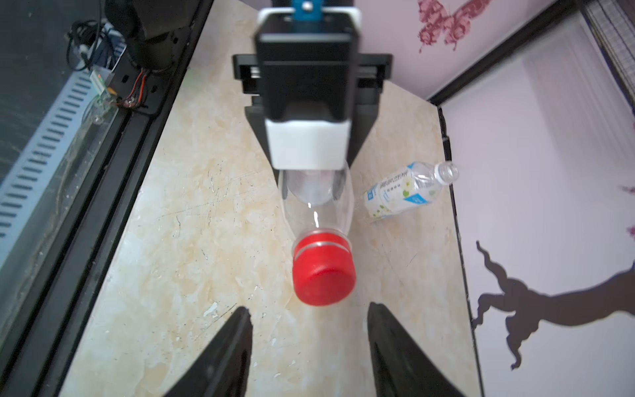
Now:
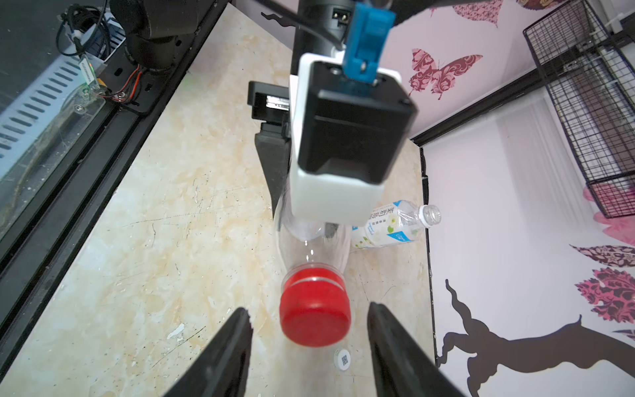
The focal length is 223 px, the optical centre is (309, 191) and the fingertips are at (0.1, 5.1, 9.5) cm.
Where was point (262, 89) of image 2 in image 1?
[244, 60]
